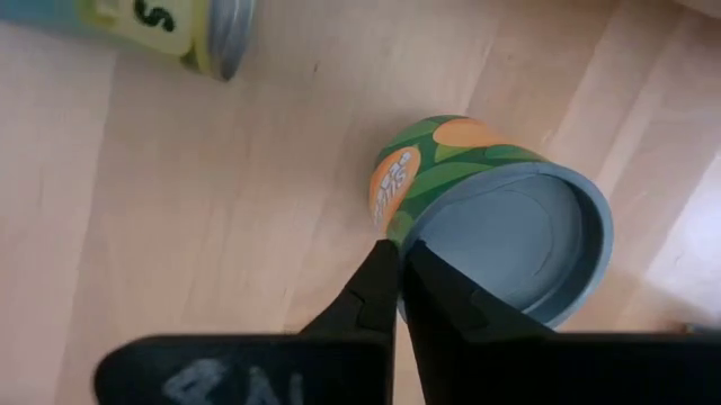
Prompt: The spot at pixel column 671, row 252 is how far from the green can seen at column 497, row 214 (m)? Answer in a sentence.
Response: Taking depth into account, the green can seen at column 497, row 214 and the spot at pixel column 671, row 252 are 0.168 m apart.

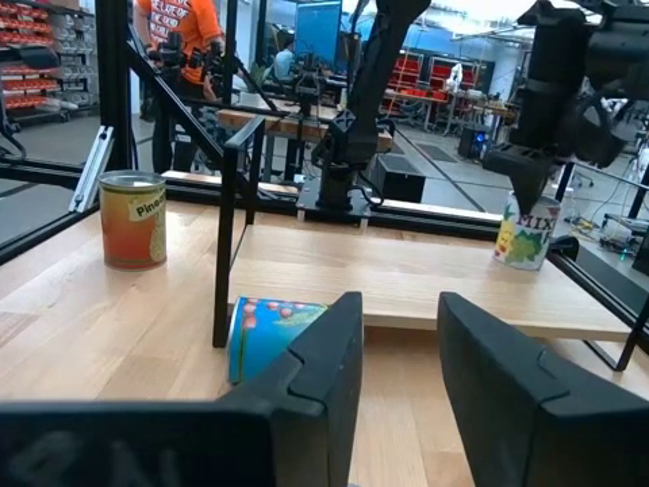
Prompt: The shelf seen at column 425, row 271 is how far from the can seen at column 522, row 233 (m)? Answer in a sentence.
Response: Taking depth into account, the can seen at column 522, row 233 and the shelf seen at column 425, row 271 are 0.128 m apart.

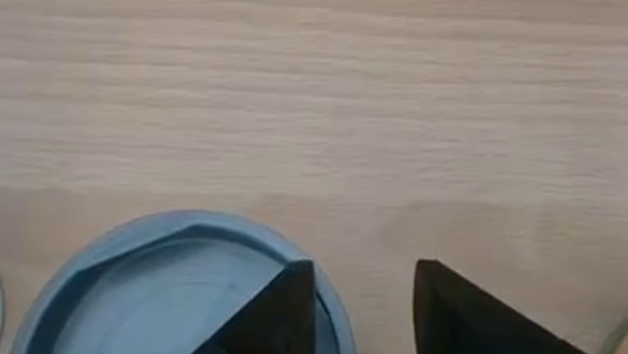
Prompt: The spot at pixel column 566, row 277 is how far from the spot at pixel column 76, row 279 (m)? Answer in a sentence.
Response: Taking depth into account, the spot at pixel column 76, row 279 and the spot at pixel column 566, row 277 are 0.124 m apart.

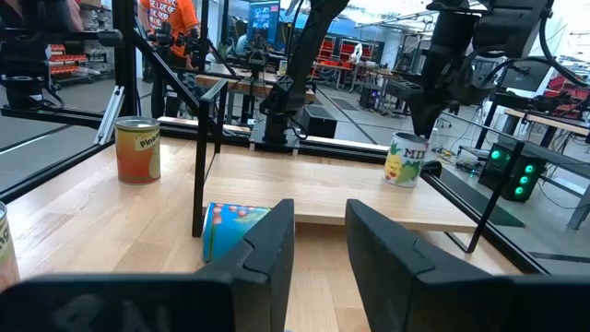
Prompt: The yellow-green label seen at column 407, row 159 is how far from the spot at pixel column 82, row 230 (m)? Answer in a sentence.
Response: Taking depth into account, the spot at pixel column 82, row 230 and the yellow-green label seen at column 407, row 159 are 0.487 m apart.

